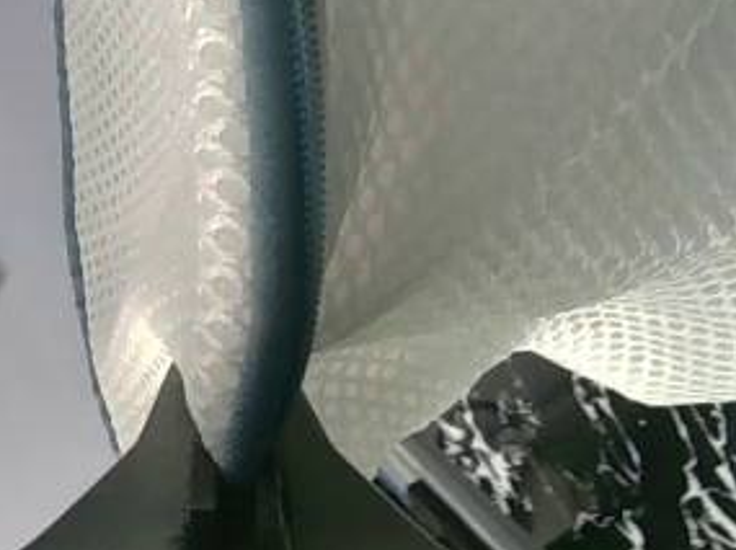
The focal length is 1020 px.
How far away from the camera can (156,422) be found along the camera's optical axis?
0.112 m

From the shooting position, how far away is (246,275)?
98mm

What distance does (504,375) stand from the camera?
15.94 inches

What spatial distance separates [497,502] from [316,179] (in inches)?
16.64

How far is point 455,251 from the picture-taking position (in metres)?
0.126

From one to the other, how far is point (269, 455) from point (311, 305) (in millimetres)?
16

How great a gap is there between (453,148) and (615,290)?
0.040 m

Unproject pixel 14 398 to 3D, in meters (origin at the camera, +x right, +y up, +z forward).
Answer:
(-0.243, -0.085, 0.675)

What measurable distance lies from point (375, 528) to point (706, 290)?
0.092m

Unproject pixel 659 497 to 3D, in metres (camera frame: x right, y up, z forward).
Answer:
(0.095, -0.073, 0.346)

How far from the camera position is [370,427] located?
15.0 cm

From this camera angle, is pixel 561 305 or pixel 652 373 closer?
pixel 561 305

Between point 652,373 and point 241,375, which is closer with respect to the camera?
point 241,375

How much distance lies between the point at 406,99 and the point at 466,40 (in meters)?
0.010

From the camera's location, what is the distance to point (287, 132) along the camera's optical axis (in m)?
0.094

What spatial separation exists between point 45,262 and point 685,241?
0.550 meters

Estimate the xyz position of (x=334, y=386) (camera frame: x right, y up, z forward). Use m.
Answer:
(-0.005, -0.015, 0.142)

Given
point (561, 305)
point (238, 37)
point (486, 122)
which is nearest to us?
point (238, 37)

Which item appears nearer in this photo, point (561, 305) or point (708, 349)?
point (561, 305)

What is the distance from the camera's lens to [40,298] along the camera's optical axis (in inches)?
25.38

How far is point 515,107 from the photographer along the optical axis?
123mm

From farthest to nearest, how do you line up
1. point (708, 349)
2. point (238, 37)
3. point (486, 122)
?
point (708, 349), point (486, 122), point (238, 37)

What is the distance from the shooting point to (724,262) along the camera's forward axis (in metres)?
0.153
